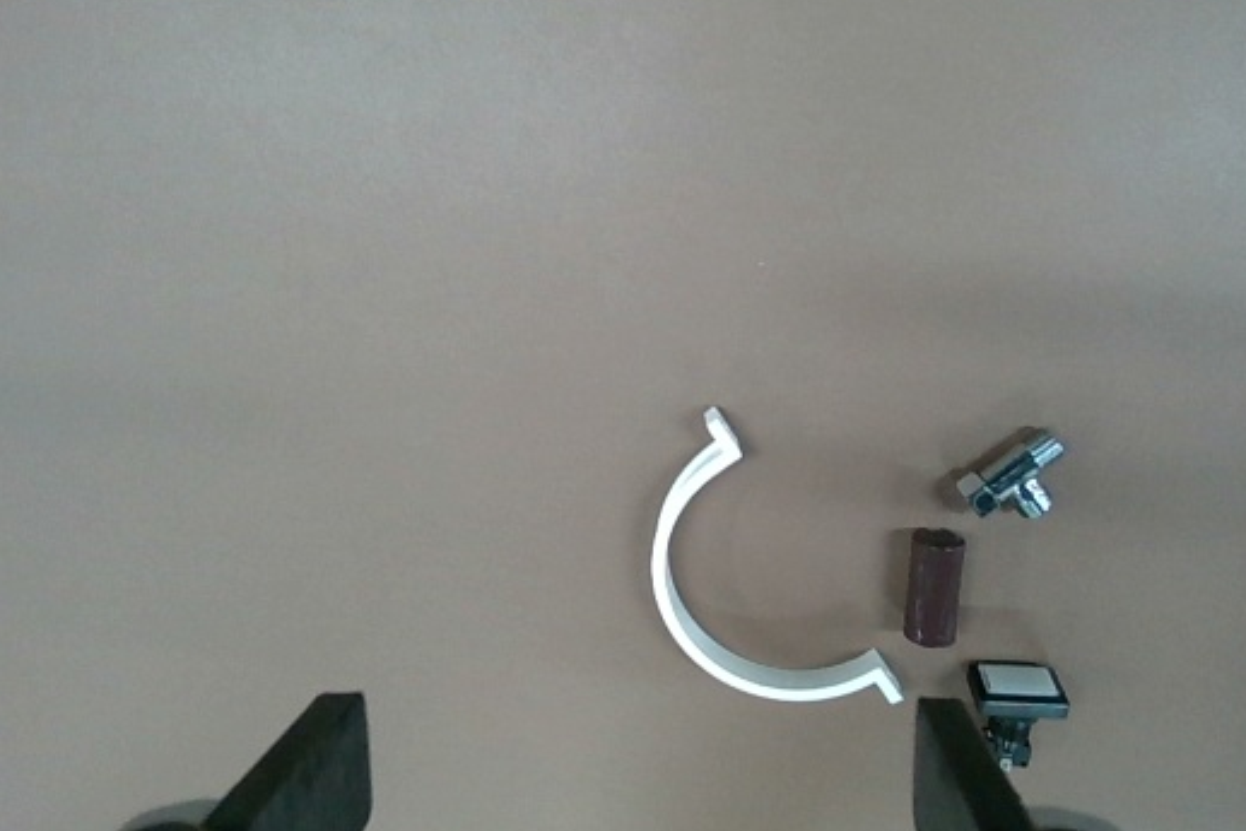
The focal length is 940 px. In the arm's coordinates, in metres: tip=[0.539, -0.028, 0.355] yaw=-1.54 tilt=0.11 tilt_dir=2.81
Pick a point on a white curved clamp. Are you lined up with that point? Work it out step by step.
White curved clamp: at (697, 641)
Going straight down, the gripper lands at: (706, 385)
Gap right in the image ~ -0.009 m
Gap up in the image ~ -0.149 m
Image right, in the arm's axes = (cos(yaw), sin(yaw)) = (cos(-1.54), sin(-1.54)) = (0.031, -1.000)
Image up, in the arm's axes = (-sin(yaw), cos(yaw)) = (1.000, 0.031)
Move = gap right * image right + gap up * image up = -0.009 * (0.031, -1.000) + (-0.149) * (1.000, 0.031) = (-0.149, 0.004) m
New position = tip + move = (0.539, -0.028) + (-0.149, 0.004) = (0.390, -0.024) m
Distance to move = sqrt((-0.149)**2 + 0.004**2) = 0.149 m
Lined up (within 0.02 m)? 0.149 >= 0.02, so no
